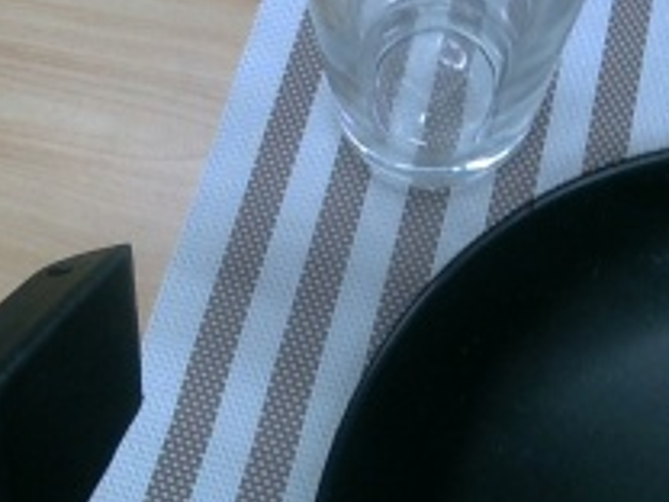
The z-distance from the camera to pixel (599, 136) is 19.5 centimeters.
The z-distance from the camera to pixel (226, 242) is 19.7 centimeters.
The z-distance from the camera to pixel (323, 374) is 18.3 centimeters.
